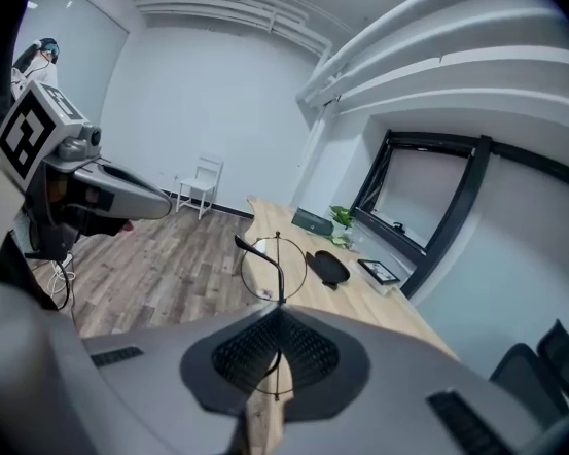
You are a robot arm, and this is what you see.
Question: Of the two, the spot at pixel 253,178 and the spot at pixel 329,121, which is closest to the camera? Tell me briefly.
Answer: The spot at pixel 329,121 sits closer.

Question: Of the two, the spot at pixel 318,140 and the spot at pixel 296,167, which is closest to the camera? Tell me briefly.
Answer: The spot at pixel 318,140 sits closer.

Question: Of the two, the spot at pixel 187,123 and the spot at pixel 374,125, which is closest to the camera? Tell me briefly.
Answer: The spot at pixel 374,125 sits closer.

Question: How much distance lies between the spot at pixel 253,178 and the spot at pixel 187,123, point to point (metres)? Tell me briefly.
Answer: Looks like 1.26 metres.

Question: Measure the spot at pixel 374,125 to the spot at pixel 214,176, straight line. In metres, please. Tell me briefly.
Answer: The distance is about 2.10 metres.

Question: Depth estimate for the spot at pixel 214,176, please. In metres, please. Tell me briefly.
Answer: Somewhere near 2.11 metres.

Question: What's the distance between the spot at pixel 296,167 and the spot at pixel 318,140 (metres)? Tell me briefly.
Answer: Roughly 0.53 metres in a straight line.

